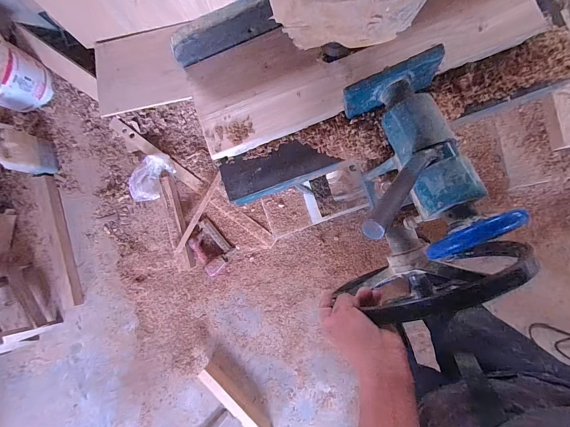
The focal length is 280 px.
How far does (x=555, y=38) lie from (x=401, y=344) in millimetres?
465

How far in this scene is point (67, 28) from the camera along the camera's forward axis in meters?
1.335

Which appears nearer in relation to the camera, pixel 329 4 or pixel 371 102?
pixel 329 4

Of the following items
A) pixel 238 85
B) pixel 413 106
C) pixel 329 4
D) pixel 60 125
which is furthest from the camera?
pixel 60 125

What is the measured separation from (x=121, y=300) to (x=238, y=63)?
4.537ft

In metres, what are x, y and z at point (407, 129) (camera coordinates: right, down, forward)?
(0.137, -0.094, 0.315)

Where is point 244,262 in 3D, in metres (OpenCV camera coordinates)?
(-0.190, 0.228, 1.312)

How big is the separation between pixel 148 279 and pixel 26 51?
1.269 metres

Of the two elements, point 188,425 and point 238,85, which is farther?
point 188,425

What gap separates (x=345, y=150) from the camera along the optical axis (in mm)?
407

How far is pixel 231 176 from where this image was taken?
440mm

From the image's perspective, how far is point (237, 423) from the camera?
1.246m

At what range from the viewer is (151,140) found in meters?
1.417

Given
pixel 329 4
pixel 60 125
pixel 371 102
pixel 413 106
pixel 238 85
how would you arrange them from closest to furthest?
pixel 329 4
pixel 413 106
pixel 371 102
pixel 238 85
pixel 60 125

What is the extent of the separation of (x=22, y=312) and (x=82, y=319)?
36.5 cm

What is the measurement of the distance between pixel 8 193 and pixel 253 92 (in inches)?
71.66

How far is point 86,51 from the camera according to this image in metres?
1.513

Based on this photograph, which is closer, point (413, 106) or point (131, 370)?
point (413, 106)

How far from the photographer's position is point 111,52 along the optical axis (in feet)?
4.502

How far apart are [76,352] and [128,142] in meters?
1.087

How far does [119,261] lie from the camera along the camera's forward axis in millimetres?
1416

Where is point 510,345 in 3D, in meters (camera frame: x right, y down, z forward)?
(0.461, 0.271, 0.577)

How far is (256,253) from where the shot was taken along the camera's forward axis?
51.35 inches
